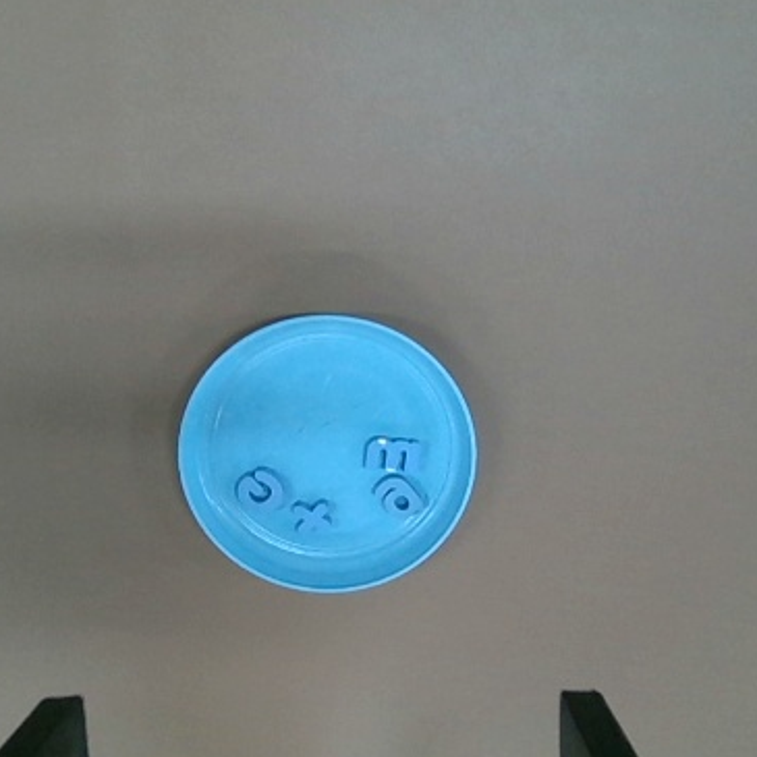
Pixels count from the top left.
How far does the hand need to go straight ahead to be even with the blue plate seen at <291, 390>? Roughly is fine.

About 38 cm

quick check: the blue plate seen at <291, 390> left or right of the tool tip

Left

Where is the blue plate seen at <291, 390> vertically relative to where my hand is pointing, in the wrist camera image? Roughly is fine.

3 cm up

